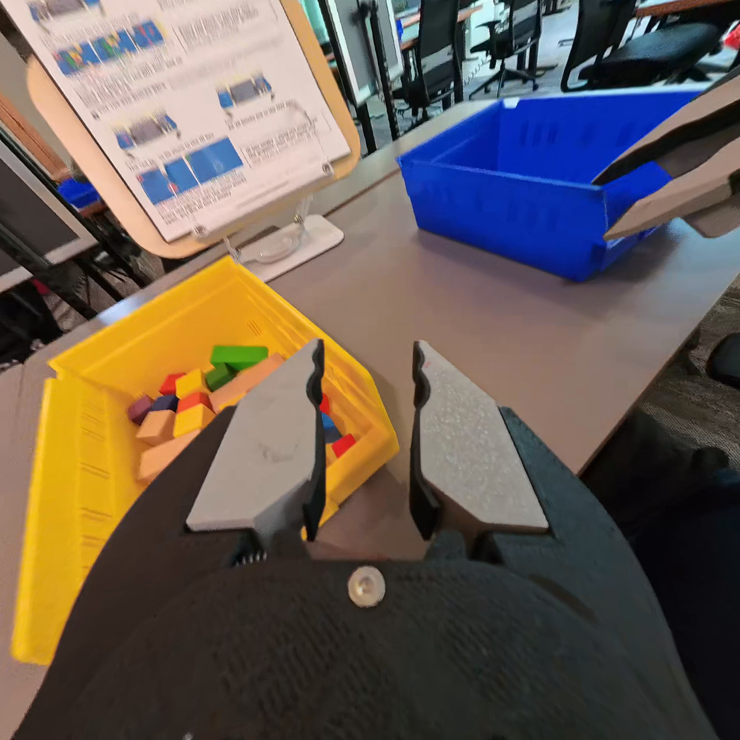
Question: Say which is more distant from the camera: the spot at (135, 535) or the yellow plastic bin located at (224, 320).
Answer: the yellow plastic bin located at (224, 320)

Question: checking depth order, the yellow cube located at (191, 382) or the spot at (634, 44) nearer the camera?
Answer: the yellow cube located at (191, 382)

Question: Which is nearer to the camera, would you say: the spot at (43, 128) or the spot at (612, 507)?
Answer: the spot at (612, 507)

